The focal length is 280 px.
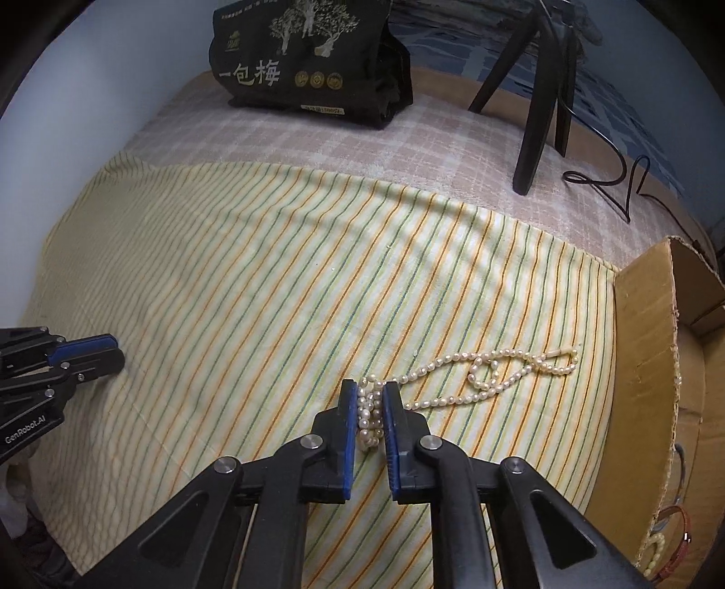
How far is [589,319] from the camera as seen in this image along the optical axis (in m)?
0.132

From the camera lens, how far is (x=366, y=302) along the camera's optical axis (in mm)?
143

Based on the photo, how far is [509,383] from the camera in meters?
0.124

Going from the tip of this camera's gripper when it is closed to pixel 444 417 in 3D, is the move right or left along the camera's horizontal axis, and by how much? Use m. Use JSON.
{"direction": "right", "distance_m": 0.036}

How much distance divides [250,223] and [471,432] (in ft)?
0.587

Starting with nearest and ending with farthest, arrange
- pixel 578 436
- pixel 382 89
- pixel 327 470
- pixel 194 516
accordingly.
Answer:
pixel 194 516
pixel 327 470
pixel 578 436
pixel 382 89

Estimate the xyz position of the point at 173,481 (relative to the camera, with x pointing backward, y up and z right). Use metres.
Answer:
(-0.112, -0.097, -0.111)

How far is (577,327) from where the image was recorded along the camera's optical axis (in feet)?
0.429

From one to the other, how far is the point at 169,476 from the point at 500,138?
366mm

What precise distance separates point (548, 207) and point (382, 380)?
0.179m

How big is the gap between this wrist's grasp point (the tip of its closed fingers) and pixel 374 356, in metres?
0.017

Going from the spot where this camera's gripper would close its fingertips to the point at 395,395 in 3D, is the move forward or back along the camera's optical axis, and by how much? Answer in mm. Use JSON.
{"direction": "back", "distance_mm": 21}

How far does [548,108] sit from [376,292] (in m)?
0.192

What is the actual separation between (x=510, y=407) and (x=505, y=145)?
22.3cm

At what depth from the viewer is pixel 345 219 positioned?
16.2 cm

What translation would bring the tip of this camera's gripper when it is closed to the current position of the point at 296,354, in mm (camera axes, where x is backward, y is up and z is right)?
(-6, 17, -35)

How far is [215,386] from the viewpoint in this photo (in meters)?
0.131

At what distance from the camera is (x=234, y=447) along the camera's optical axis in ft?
0.391

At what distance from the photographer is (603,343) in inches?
4.96

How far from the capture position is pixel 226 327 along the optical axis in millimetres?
143

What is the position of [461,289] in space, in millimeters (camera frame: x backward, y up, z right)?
(-142, 14, 51)

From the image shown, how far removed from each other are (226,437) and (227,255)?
0.360 ft

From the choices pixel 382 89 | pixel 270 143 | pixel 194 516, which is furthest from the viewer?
pixel 270 143

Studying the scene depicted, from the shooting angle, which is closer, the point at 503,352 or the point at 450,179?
the point at 503,352

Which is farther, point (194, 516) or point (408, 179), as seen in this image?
point (408, 179)

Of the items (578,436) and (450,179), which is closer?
(578,436)

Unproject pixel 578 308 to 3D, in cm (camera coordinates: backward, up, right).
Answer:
(-13.5, 0.4, 13.2)
